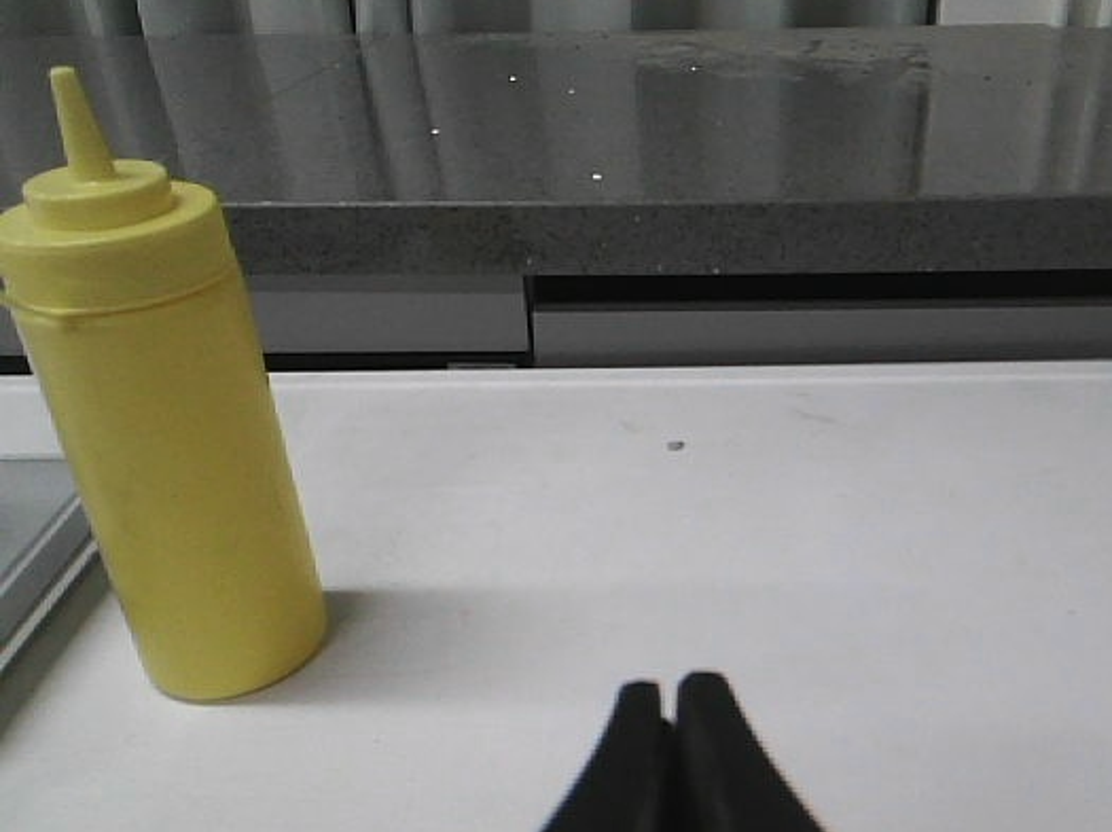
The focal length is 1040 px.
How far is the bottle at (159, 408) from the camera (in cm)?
31.5
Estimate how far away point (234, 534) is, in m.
0.329
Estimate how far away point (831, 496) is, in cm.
46.5
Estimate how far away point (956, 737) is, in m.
0.336
